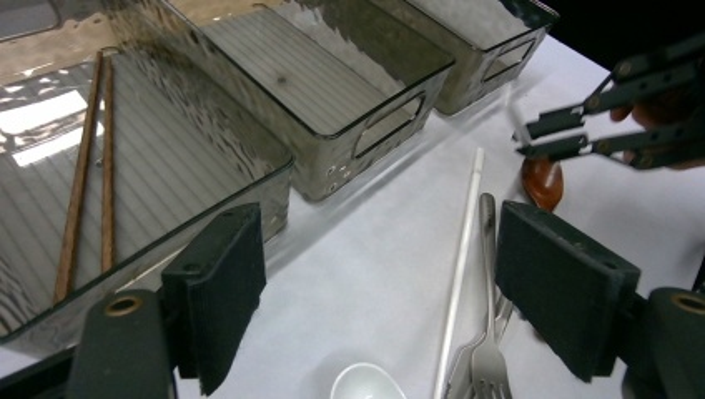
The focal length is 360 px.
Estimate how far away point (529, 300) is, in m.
0.09
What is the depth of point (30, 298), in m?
0.21
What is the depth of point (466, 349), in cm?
23.6
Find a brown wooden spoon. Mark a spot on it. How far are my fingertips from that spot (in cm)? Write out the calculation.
Where the fingertips would meet: at (382, 223), depth ≈ 11.4 cm
Brown wooden spoon: at (542, 172), depth ≈ 32.2 cm
Ahead = object depth - fingertip depth = 32.2 - 11.4 = 20.8 cm
Right of the fingertips ≈ 16.1 cm
Down from the fingertips ≈ -3.2 cm
Distance = sqrt(ahead^2 + right^2 + down^2) = sqrt(20.8^2 + 16.1^2 + (-3.2)^2) = 26.5 cm
